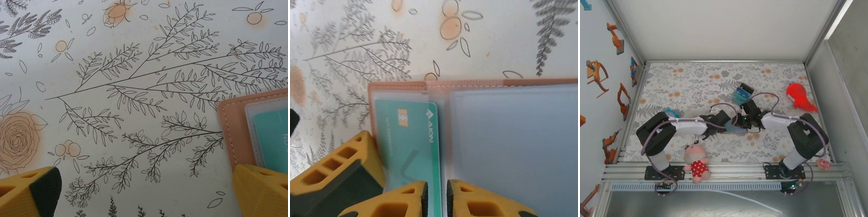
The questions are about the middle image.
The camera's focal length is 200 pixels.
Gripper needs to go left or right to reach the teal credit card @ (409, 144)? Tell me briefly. Left, as far as I can tell.
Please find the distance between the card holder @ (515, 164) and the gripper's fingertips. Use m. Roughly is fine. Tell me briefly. The gap is 0.04m.
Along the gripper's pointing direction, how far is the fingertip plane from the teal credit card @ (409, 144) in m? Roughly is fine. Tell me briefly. Something like 0.04m.
